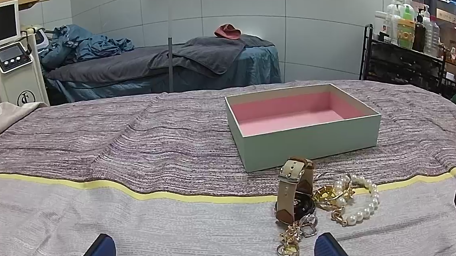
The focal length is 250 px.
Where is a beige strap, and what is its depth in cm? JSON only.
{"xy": [297, 173], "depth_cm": 19.3}
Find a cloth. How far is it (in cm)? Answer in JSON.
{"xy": [72, 45], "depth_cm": 148.7}
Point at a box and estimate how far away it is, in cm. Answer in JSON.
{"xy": [288, 132], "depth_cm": 27.0}
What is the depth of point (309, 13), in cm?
117.1
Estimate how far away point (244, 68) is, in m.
0.960
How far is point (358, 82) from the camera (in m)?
0.542
